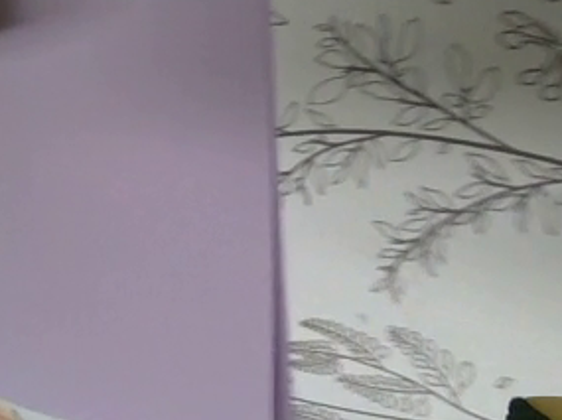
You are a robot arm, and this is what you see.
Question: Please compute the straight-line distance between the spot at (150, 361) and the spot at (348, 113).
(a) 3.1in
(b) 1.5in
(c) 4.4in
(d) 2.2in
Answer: a

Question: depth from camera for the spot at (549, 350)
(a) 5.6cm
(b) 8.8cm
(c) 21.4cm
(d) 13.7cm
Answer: d

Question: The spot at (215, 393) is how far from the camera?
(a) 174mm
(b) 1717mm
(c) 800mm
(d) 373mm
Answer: a

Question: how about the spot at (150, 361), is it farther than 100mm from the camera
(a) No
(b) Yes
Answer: b

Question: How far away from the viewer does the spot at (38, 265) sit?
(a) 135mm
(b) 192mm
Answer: b

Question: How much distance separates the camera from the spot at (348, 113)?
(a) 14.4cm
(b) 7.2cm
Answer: a

